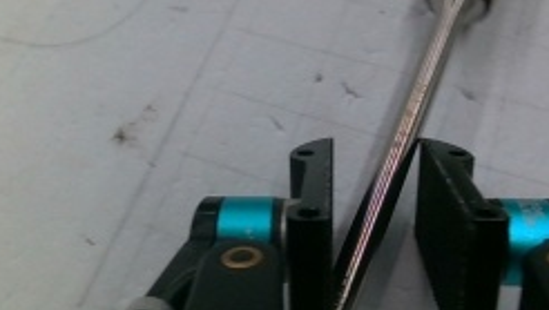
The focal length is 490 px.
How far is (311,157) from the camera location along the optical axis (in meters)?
0.090

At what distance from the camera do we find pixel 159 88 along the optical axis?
13.3cm

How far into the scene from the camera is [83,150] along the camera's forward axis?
0.421 ft

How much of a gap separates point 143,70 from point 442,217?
0.302ft

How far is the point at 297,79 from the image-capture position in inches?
5.07

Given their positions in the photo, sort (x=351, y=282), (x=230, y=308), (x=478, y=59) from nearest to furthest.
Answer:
(x=230, y=308)
(x=351, y=282)
(x=478, y=59)

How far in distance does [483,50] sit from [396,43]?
23mm

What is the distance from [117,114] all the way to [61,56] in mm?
27

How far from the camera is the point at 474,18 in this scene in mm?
126

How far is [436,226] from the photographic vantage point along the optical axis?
0.082m

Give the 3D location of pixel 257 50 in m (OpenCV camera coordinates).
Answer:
(-0.004, -0.029, 0.134)

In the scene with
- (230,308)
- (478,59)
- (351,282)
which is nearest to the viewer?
(230,308)

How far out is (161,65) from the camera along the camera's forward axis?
0.447 ft

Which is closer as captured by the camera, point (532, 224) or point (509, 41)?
point (532, 224)

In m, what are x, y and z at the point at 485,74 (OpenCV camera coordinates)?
(0.056, -0.021, 0.122)

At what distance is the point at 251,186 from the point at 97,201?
37mm

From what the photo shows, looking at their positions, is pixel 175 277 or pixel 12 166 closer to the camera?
pixel 175 277

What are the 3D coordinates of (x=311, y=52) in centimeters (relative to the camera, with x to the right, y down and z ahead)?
(1.0, -2.8, 13.2)

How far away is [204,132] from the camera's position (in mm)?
126

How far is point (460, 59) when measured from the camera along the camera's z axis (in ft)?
0.410

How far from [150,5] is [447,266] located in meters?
0.112

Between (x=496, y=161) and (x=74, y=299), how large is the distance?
0.336 feet
